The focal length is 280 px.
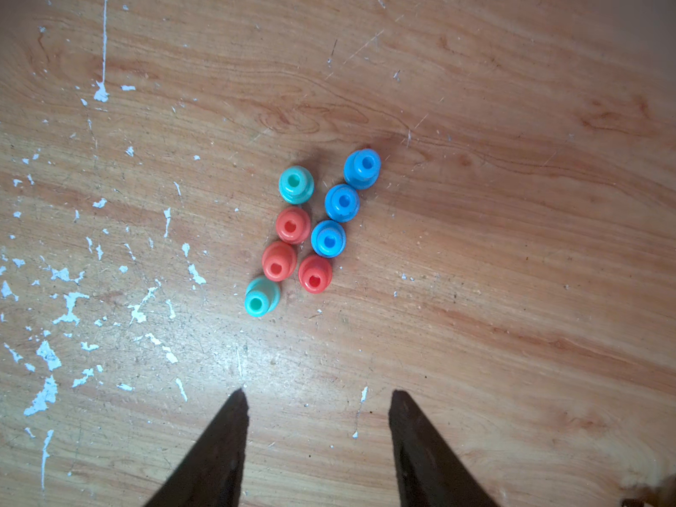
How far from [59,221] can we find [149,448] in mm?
185

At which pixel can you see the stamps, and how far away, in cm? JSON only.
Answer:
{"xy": [293, 225], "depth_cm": 18.9}

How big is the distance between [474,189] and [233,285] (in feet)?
0.664

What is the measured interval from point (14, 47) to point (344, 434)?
37.6cm

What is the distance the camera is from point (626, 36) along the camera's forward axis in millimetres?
226

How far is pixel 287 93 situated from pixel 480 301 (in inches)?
8.47

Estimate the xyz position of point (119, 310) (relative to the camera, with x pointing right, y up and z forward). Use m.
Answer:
(-0.174, -0.042, 0.216)

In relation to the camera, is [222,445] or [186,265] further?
[186,265]

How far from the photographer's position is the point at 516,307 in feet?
0.791

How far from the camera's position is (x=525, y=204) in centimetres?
23.3

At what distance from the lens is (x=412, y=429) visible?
7.9 cm

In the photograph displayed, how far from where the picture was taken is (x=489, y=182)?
0.752 ft

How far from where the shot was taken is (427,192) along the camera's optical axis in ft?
0.742

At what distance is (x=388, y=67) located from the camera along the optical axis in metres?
0.214

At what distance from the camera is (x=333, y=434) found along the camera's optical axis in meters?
0.240

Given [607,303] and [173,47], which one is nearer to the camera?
[173,47]

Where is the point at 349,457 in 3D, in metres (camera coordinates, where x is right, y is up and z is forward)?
(0.009, -0.160, 0.243)

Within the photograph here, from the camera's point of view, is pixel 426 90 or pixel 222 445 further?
pixel 426 90
